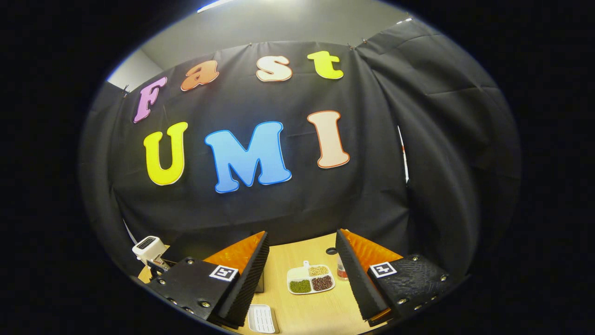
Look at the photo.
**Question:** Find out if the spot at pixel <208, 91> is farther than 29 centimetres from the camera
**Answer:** yes

